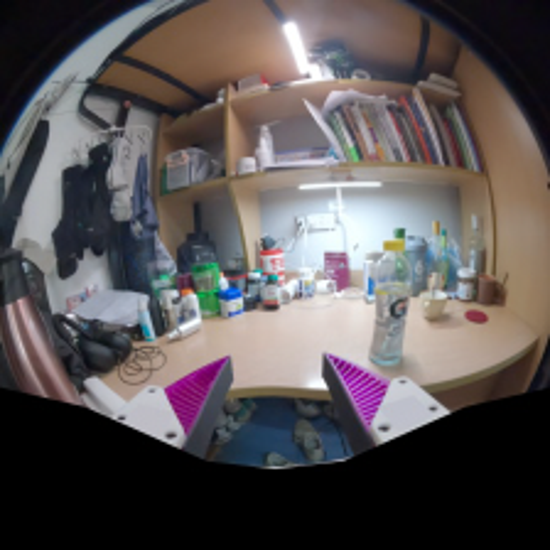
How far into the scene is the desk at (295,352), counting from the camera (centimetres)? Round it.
44
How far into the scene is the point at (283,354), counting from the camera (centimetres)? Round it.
43
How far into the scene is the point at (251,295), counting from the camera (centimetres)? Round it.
77
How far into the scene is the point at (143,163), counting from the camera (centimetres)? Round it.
62
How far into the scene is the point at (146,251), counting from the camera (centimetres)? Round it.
70
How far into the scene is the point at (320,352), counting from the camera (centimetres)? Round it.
43
